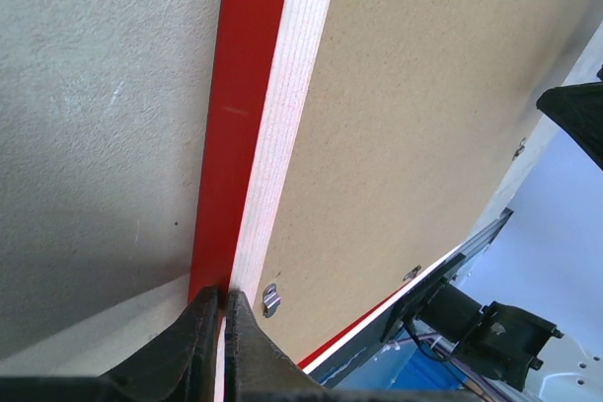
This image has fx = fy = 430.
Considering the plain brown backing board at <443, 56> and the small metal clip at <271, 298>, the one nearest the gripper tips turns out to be the small metal clip.
